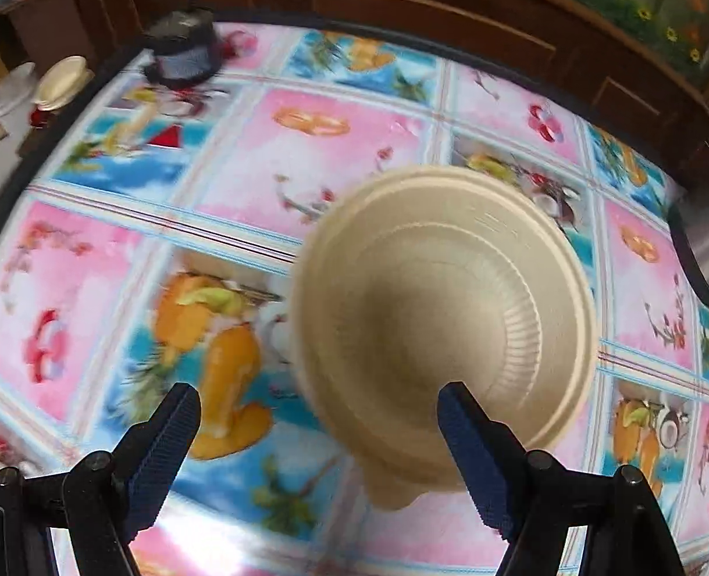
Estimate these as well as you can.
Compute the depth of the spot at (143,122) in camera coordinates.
About 0.222 m.
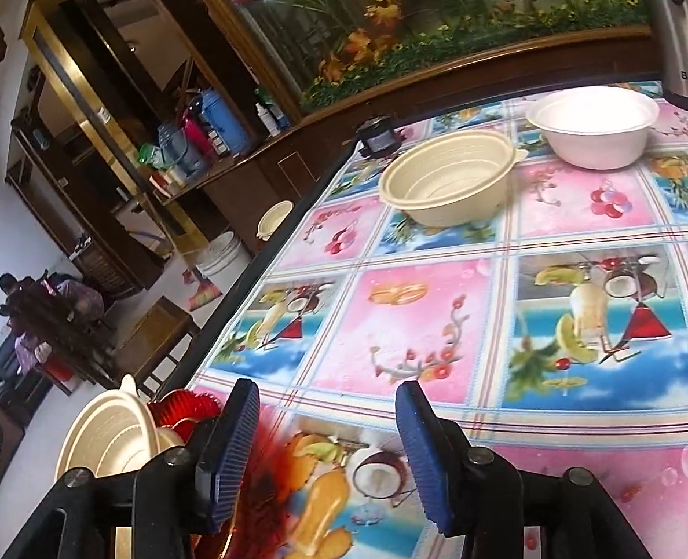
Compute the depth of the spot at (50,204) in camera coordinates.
About 3.684 m.
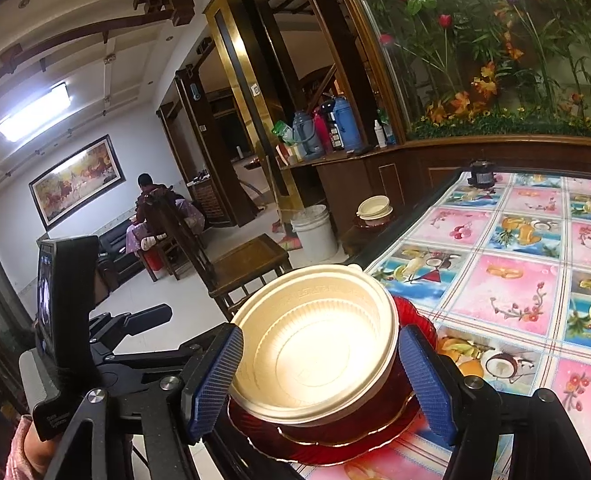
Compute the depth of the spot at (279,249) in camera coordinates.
About 1.331 m.
